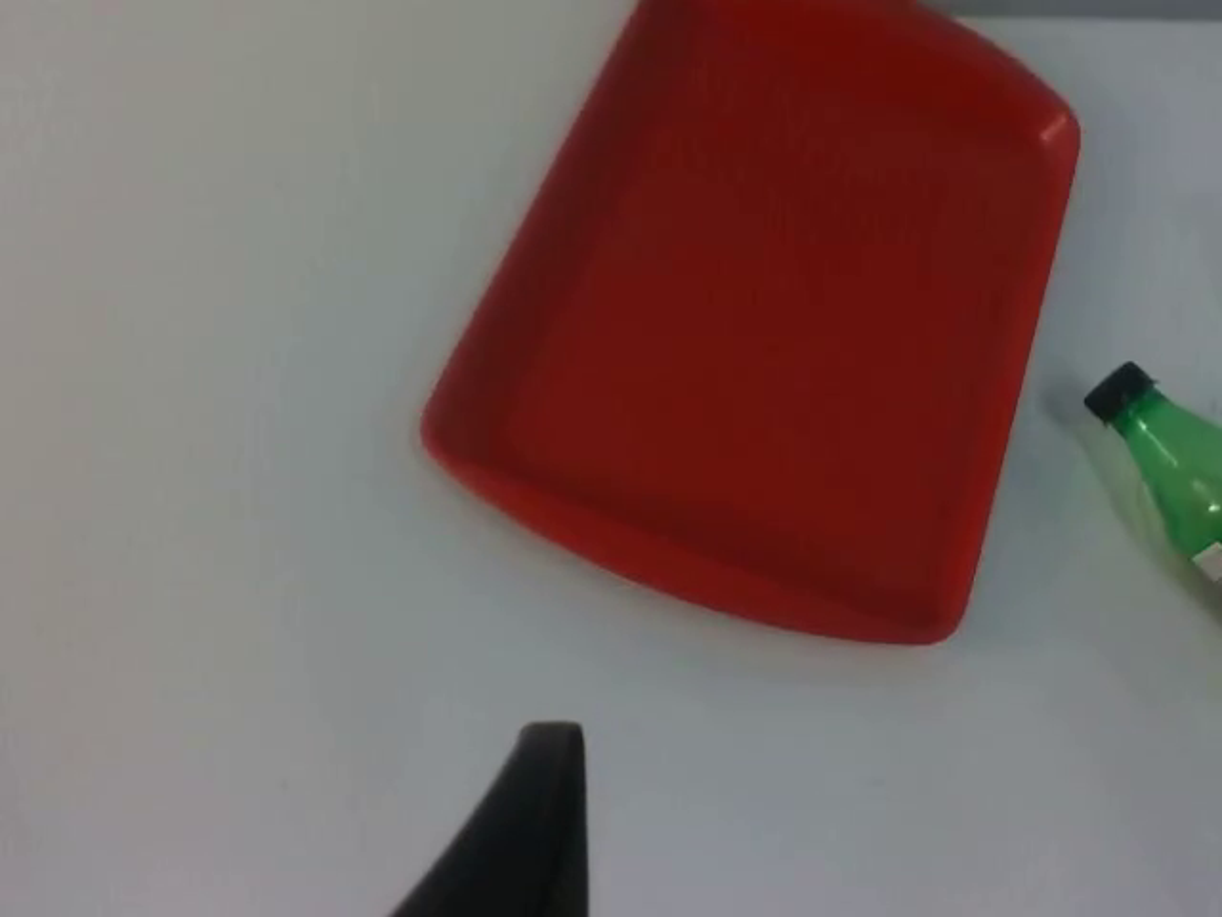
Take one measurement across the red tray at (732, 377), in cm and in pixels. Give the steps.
Actual span ~ 25.4 cm
Edges: (519, 234), (1023, 360)
Span in pixels = sqrt((1023 - 519)**2 + (360 - 234)**2) = 520 px
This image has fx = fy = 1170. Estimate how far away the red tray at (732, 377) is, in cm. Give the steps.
Distance from the camera = focal length * actual span / span in pixels = 1170 * 25.4 / 520 = 57.1 cm
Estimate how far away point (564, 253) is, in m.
0.574
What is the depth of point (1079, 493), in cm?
56.0
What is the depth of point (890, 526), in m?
0.535
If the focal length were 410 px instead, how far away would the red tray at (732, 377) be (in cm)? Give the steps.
Distance from the camera = focal length * actual span / span in pixels = 410 * 25.4 / 520 = 20.0 cm
